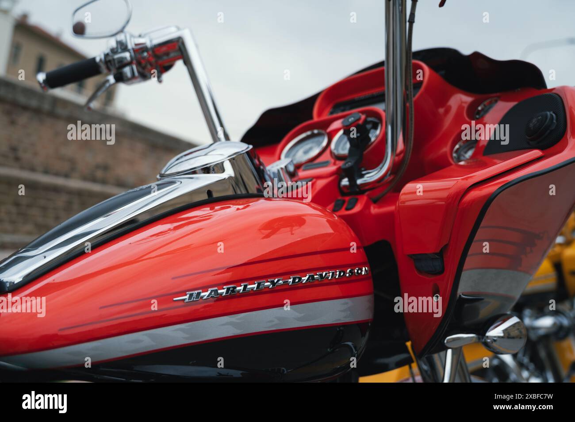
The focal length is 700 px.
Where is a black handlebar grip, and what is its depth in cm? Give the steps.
Pixel: (70, 74)
Opposite edges: (40, 82), (99, 65)
Size in the image = √((99 − 40)² + (82 − 65)²) = 61 px
Real size ≈ 11.8 cm
Distance from the camera = focal length × real size ÷ size in the image = 700 × 11.8 ÷ 61 = 135.4 cm
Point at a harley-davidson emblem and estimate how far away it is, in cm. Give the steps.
Pixel: (272, 284)
Opposite edges: (174, 299), (368, 268)
Size in the image = √((368 − 174)² + (299 − 268)²) = 196 px
Real size ≈ 26.4 cm
Distance from the camera = focal length × real size ÷ size in the image = 700 × 26.4 ÷ 196 = 94.3 cm
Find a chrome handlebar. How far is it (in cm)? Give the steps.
Pixel: (154, 66)
Opposite edges: (40, 73), (211, 88)
Size in the image = √((211 − 40)² + (88 − 73)²) = 172 px
Real size ≈ 31.5 cm
Distance from the camera = focal length × real size ÷ size in the image = 700 × 31.5 ÷ 172 = 128.2 cm
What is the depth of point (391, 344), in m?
1.213
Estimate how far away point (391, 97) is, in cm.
109.0
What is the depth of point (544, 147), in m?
1.091
